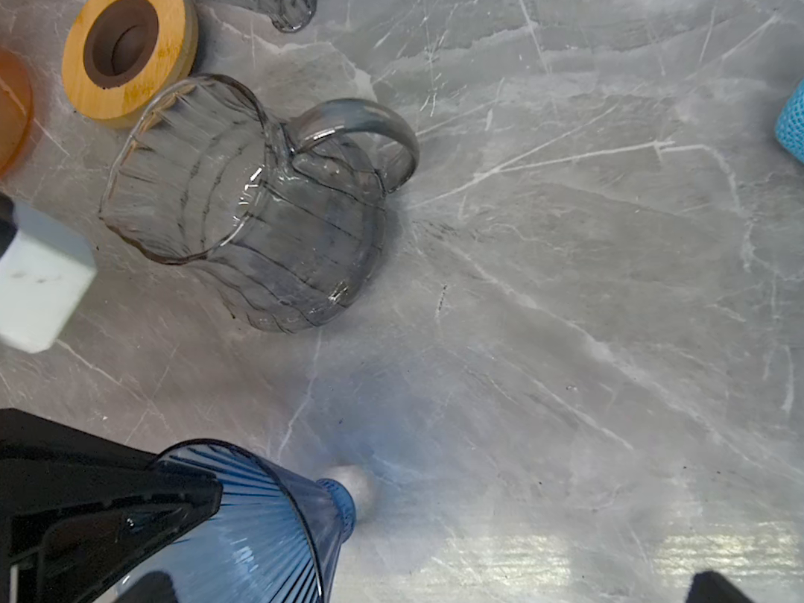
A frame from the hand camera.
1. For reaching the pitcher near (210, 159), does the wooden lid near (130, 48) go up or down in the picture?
Down.
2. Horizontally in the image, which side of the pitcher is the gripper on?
Right.
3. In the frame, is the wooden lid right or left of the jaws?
Left.
